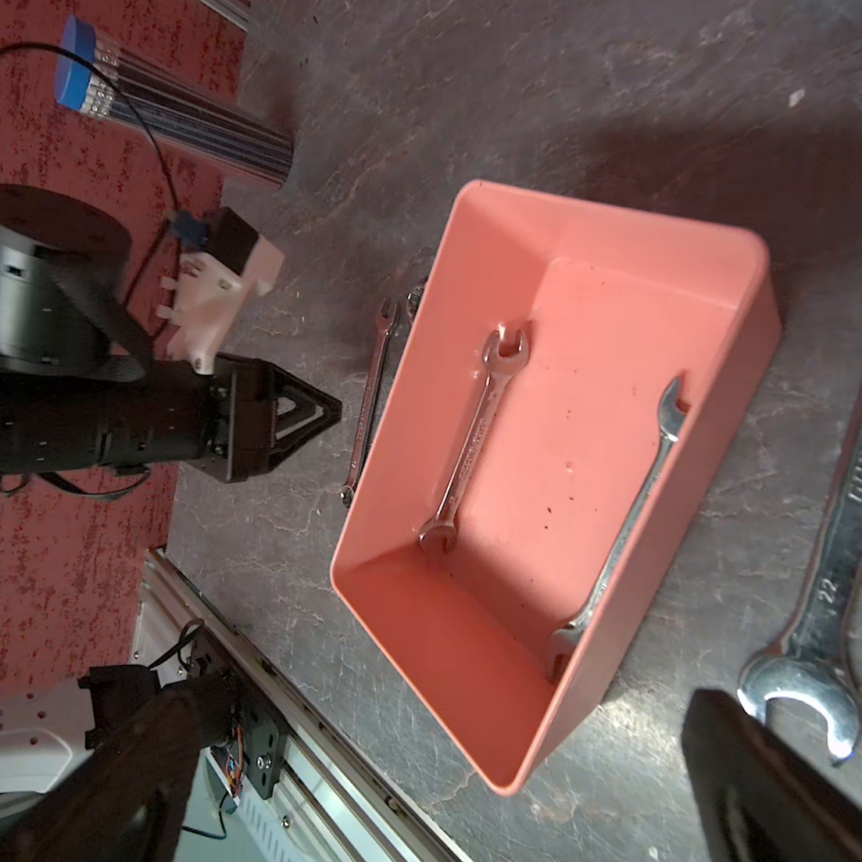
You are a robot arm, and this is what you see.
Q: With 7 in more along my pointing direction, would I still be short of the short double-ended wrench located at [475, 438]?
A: Yes
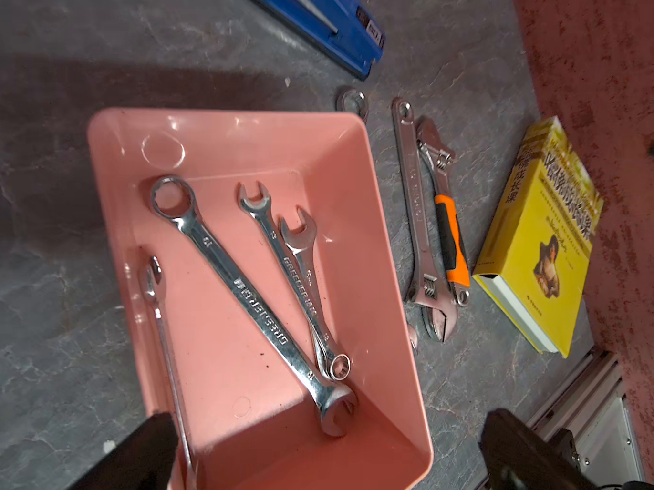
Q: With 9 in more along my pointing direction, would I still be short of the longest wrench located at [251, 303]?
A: No
